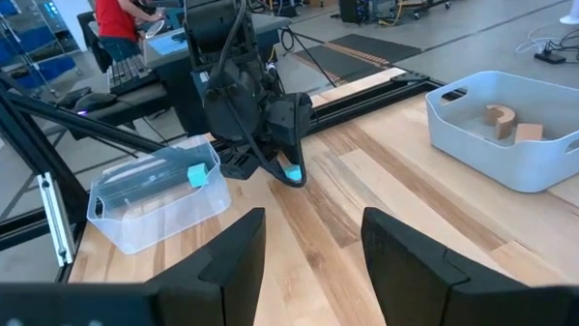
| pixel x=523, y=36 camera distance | 304.9 cm |
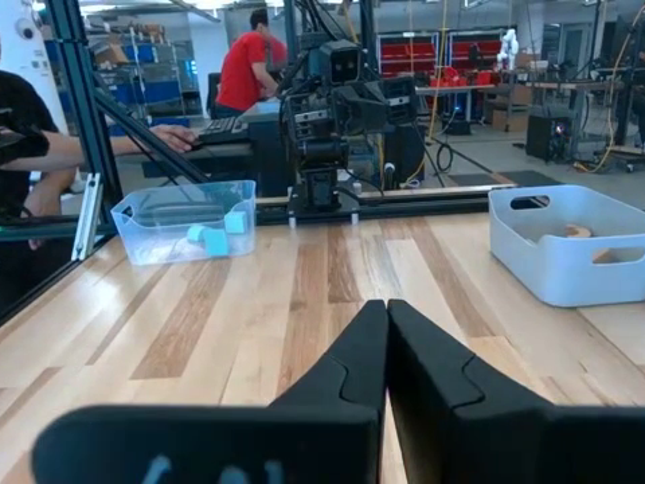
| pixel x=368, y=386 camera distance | 6.3 cm |
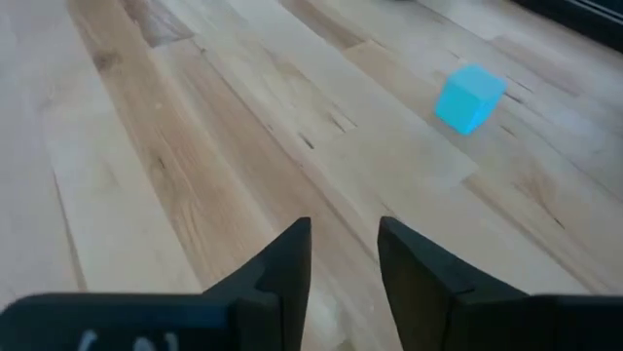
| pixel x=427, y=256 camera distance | 7.5 cm |
